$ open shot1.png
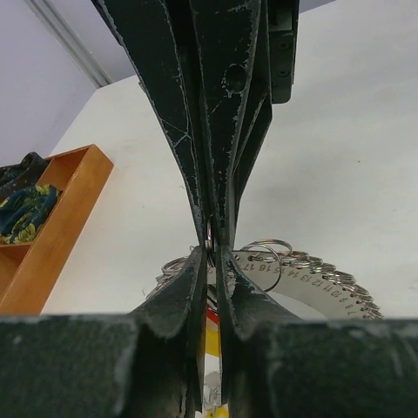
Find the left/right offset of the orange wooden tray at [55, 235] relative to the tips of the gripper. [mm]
197 millimetres left
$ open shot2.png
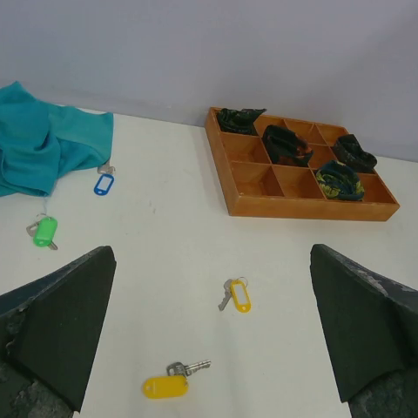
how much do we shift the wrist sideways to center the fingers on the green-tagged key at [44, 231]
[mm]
225 millimetres left
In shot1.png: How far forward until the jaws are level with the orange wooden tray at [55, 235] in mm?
163 millimetres
